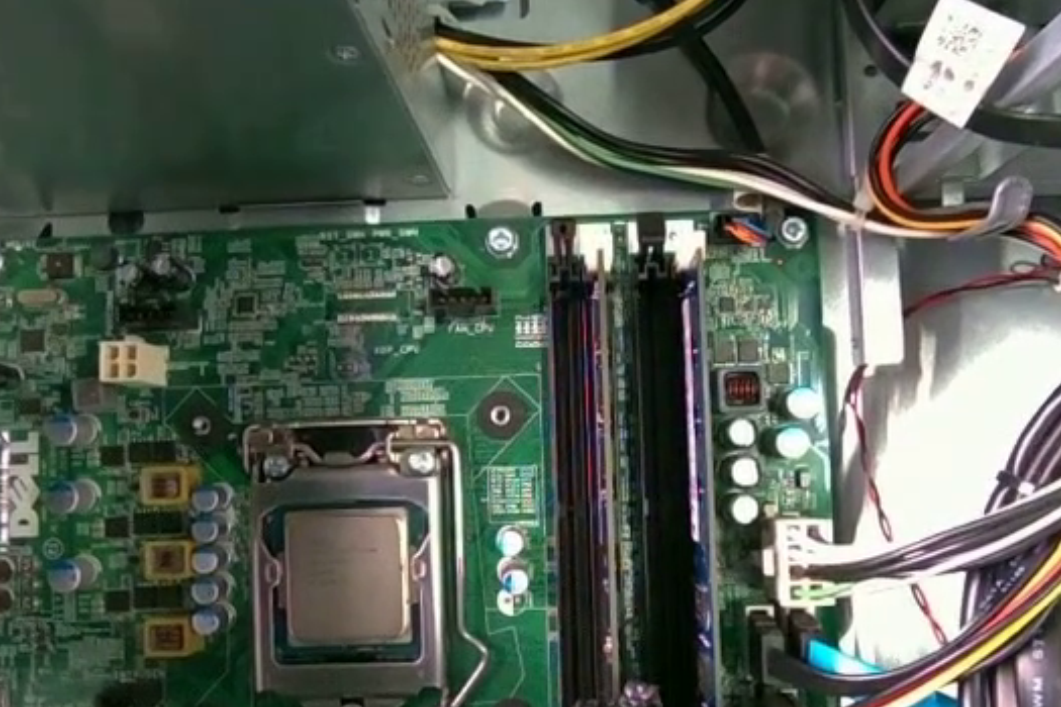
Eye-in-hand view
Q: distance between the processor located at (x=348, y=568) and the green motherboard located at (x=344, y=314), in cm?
roughly 6.3cm
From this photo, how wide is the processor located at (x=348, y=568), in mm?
roughly 30mm
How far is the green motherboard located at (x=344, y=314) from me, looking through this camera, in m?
0.201m from the camera.
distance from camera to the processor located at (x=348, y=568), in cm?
Approximately 19.1cm.
